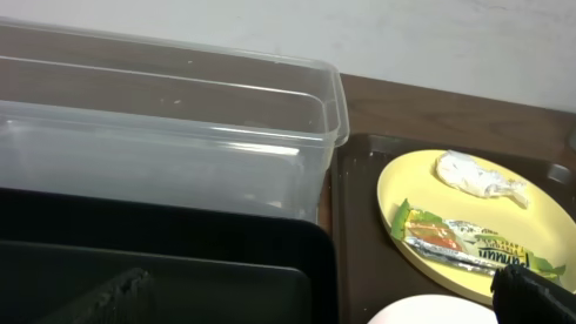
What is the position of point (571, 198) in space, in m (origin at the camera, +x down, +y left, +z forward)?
(0.041, -0.312, 0.391)

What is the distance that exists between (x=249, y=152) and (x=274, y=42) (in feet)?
1.222

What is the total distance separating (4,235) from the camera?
283 millimetres

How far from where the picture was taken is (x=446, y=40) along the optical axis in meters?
0.547

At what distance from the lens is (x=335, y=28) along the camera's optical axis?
0.558 metres

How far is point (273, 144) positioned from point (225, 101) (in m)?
0.145

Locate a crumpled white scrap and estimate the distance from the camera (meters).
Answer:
[479,175], 0.367 meters

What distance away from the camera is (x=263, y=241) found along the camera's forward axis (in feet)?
0.915

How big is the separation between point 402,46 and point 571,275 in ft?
1.271

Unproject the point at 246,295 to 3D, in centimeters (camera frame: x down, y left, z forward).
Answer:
(9.1, 2.8, 26.5)

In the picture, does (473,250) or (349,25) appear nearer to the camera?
(473,250)

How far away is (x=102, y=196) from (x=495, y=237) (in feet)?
1.050

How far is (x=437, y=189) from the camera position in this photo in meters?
0.372

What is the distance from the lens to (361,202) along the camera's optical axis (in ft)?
1.157

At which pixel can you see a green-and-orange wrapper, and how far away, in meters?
[473, 248], 0.302 meters

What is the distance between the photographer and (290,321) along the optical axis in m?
0.253

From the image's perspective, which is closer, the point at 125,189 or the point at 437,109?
the point at 125,189

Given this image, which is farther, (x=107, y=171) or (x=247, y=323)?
(x=107, y=171)

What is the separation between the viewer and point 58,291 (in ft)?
0.839
